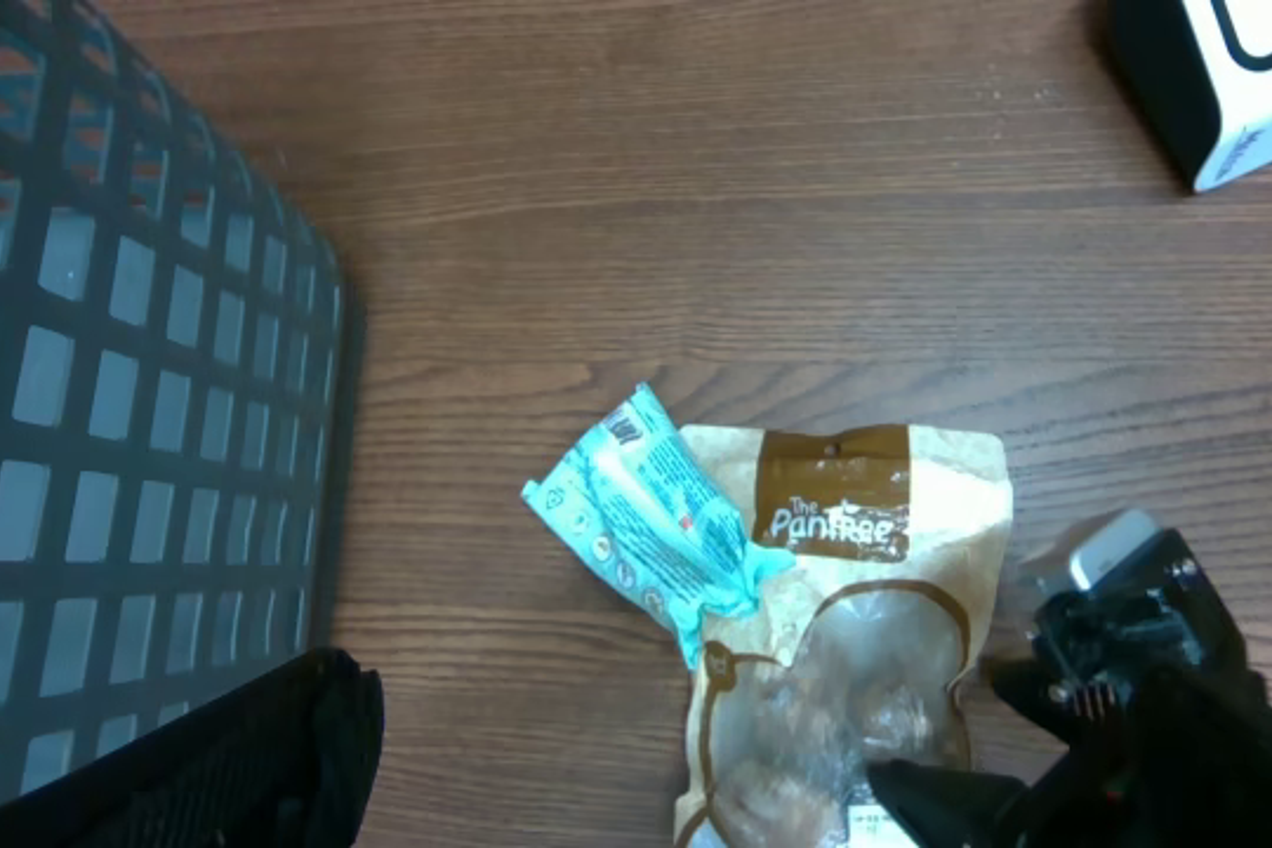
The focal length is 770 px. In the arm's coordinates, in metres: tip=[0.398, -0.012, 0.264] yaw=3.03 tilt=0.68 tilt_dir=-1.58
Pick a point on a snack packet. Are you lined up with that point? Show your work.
Snack packet: at (827, 674)
Where the gripper would land, going straight down: (772, 625)
Gap right in the image: about 0.024 m
Gap up in the image: about -0.020 m
Image right, in the arm's axes = (cos(yaw), sin(yaw)) = (cos(3.03), sin(3.03)) = (-0.994, 0.111)
Image up, in the arm's axes = (-sin(yaw), cos(yaw)) = (-0.111, -0.994)
Move = gap right * image right + gap up * image up = 0.024 * (-0.994, 0.111) + (-0.020) * (-0.111, -0.994) = (-0.022, 0.023) m
New position = tip + move = (0.398, -0.012) + (-0.022, 0.023) = (0.376, 0.011) m
Distance to move = sqrt((-0.022)^2 + 0.023^2) = 0.032 m
Lined up (within 0.02 m)? 0.032 >= 0.02, so no
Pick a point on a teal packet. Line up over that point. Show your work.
Teal packet: at (627, 498)
Where the gripper would land, going straight down: (772, 625)
Gap right in the image: about -0.062 m
Gap up in the image: about 0.053 m
Image right, in the arm's axes = (cos(yaw), sin(yaw)) = (cos(3.03), sin(3.03)) = (-0.994, 0.111)
Image up, in the arm's axes = (-sin(yaw), cos(yaw)) = (-0.111, -0.994)
Move = gap right * image right + gap up * image up = -0.062 * (-0.994, 0.111) + 0.053 * (-0.111, -0.994) = (0.056, -0.060) m
New position = tip + move = (0.398, -0.012) + (0.056, -0.060) = (0.454, -0.072) m
Distance to move = sqrt(0.056^2 + (-0.060)^2) = 0.082 m
Lined up already (within 0.02 m)? 0.082 >= 0.02, so no
